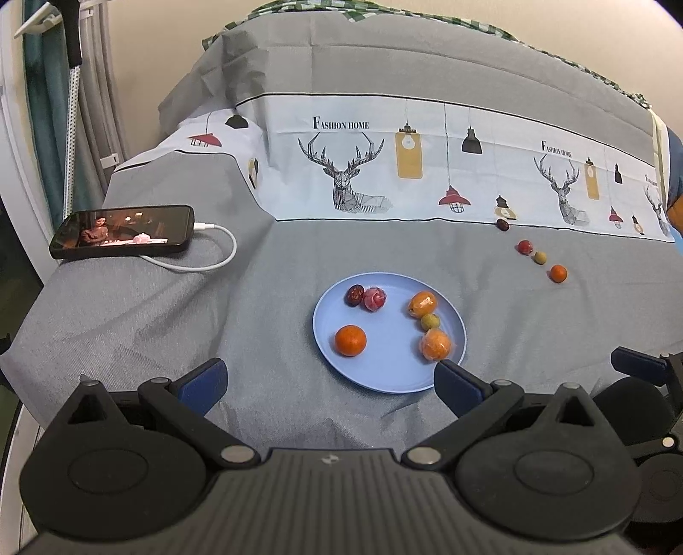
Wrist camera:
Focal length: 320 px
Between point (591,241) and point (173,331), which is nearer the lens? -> Point (173,331)
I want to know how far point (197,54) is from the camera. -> About 68.7 cm
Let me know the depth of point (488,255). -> About 56.3 cm
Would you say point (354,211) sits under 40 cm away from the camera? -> No
